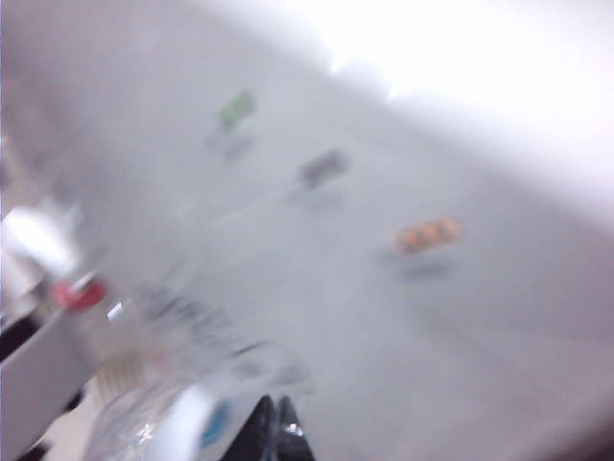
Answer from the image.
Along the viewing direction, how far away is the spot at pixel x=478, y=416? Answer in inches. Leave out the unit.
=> 3.5
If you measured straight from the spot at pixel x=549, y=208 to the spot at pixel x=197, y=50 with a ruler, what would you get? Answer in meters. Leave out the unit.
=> 0.072
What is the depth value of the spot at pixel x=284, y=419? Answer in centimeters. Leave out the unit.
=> 8.7
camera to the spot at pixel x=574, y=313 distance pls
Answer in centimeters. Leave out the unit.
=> 6.6
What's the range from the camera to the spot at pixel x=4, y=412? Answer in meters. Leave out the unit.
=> 0.113
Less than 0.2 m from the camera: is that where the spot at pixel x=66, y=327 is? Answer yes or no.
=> yes
